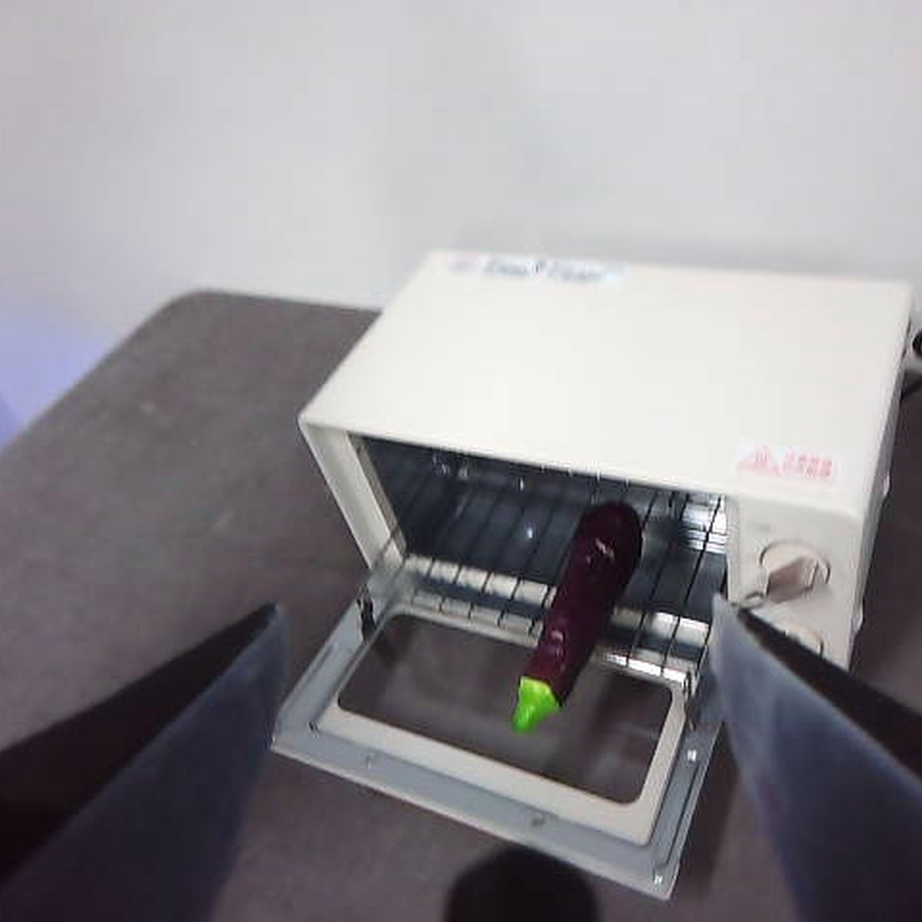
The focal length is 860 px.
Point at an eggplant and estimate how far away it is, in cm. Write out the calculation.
Position in the image: (606, 546)
Edge pixels: (543, 719), (622, 504)
Size in the image = sqrt((622 - 543)^2 + (719 - 504)^2) = 229 px
Real size: about 14.8 cm
Depth = focal length * real size / size in the image = 860 * 14.8 / 229 = 55.6 cm
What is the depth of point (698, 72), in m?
0.686
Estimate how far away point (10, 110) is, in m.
1.038
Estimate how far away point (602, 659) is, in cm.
62.0
